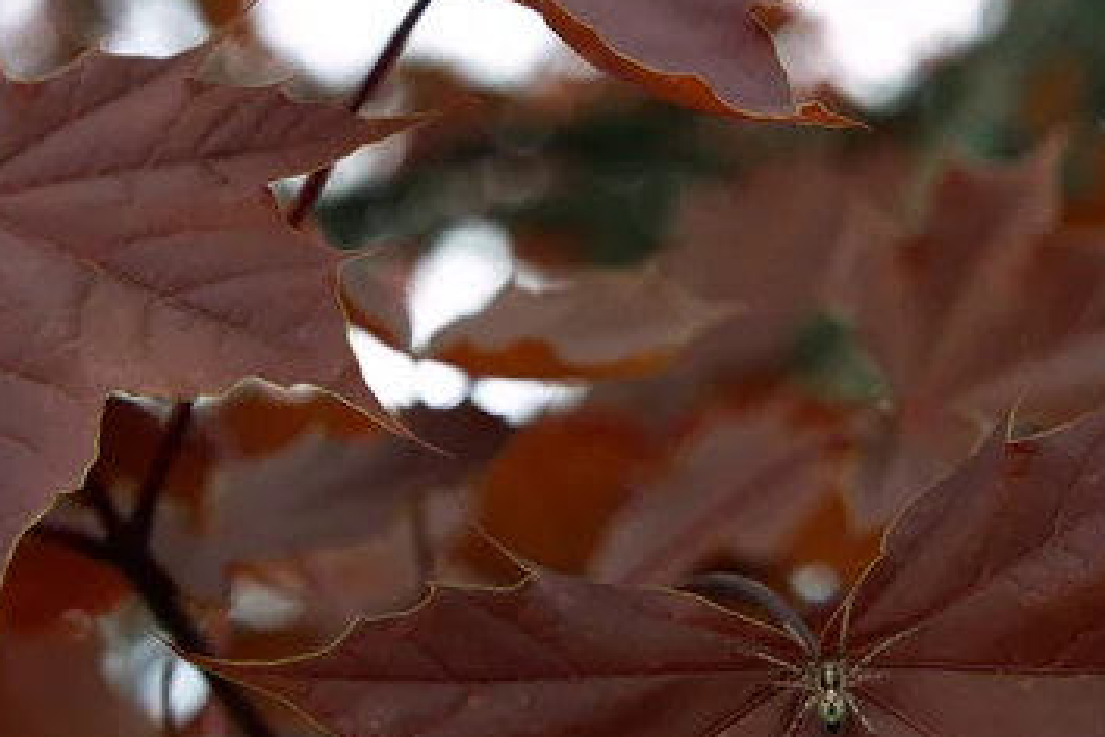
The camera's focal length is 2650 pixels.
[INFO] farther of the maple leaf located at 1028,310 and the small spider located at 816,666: maple leaf
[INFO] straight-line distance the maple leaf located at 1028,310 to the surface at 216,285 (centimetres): 15.2
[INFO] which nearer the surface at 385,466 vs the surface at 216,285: surface at 216,285
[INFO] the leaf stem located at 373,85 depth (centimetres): 26.9
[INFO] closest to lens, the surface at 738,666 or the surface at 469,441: surface at 738,666
